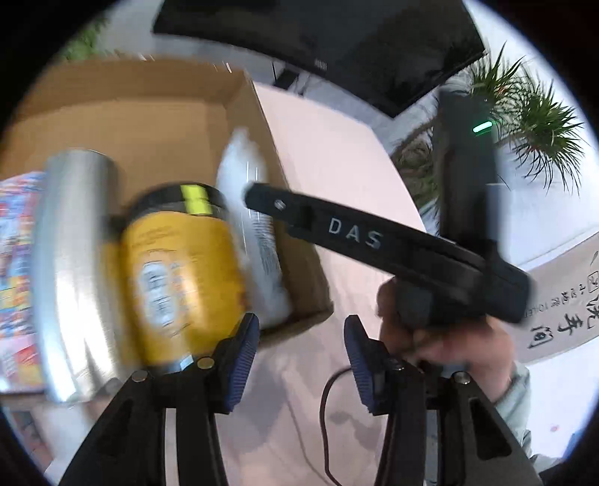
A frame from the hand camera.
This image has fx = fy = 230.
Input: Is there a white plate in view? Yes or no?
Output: no
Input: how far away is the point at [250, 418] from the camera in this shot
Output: 0.174 m
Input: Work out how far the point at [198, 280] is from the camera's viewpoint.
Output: 0.116 m
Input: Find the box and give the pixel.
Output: [149, 86]
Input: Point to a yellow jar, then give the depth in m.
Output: [179, 269], 0.112 m
